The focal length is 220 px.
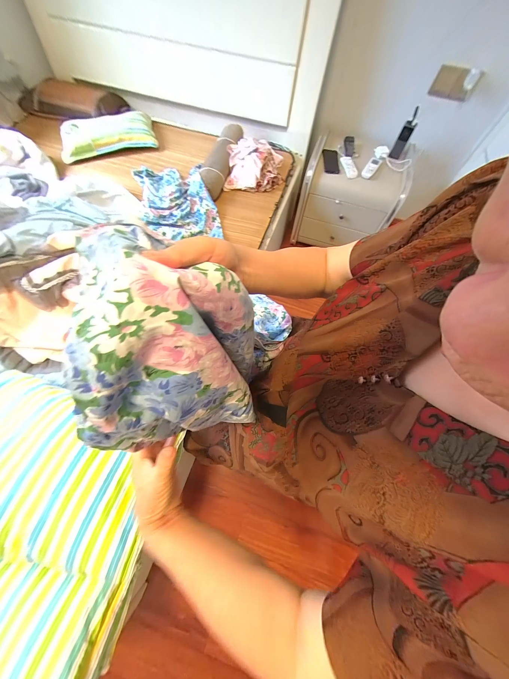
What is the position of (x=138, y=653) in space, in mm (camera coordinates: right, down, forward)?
(-375, 1017, 705)

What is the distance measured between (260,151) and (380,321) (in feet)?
4.04

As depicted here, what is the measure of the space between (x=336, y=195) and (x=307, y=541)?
1.56 m

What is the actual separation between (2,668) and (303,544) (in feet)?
2.70

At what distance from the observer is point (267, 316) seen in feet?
2.15

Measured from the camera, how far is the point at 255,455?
49.5 centimetres

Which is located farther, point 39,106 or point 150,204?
point 39,106

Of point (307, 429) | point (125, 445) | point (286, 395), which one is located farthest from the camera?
point (286, 395)

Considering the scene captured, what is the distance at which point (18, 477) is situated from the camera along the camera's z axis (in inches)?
15.67

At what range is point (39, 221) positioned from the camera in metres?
0.71

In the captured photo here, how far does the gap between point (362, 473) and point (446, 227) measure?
0.25 m

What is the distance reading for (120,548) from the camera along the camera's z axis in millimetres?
393

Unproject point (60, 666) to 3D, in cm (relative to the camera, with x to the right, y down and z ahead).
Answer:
(-31.4, 52.7, 35.1)

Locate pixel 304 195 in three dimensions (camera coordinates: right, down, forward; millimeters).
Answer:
(275, -793, 1199)

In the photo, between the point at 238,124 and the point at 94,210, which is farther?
the point at 238,124

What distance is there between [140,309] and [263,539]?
1.06 m

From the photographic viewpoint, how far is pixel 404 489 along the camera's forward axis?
0.18 meters

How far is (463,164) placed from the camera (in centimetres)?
109.9

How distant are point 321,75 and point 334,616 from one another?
1.64m

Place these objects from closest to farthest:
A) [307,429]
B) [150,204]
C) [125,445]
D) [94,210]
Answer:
[125,445] → [307,429] → [94,210] → [150,204]

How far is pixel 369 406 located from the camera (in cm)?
22.7

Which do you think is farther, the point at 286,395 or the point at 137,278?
the point at 286,395

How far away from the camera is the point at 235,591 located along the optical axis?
23.8 cm
